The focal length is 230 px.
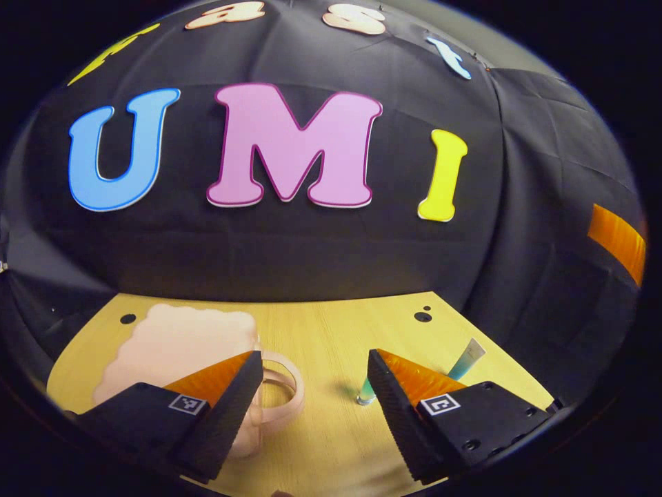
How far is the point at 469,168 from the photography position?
0.520m

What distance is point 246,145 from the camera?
0.357 m

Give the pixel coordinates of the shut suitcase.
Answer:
[179, 345]

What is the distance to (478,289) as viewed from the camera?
704mm

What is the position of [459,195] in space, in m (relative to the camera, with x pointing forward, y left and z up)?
(0.550, -0.377, 0.174)

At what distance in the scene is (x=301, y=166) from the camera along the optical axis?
1.326 feet

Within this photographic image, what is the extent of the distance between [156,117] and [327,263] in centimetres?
55.3

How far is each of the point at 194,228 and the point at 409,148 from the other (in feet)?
1.743

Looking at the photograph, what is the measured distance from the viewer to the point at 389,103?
1.303 ft

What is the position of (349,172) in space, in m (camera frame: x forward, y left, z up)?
(0.434, -0.040, 0.180)

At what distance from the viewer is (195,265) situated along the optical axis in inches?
18.03

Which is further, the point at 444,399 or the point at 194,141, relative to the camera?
the point at 194,141

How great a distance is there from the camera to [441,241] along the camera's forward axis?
1.956ft

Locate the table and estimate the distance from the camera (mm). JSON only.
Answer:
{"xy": [323, 338], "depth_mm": 448}

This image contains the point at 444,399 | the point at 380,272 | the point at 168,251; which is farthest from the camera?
the point at 380,272

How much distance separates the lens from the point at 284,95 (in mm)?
328

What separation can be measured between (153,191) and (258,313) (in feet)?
1.341

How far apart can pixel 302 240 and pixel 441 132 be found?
0.485 m

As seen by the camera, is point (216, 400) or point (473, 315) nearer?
point (216, 400)
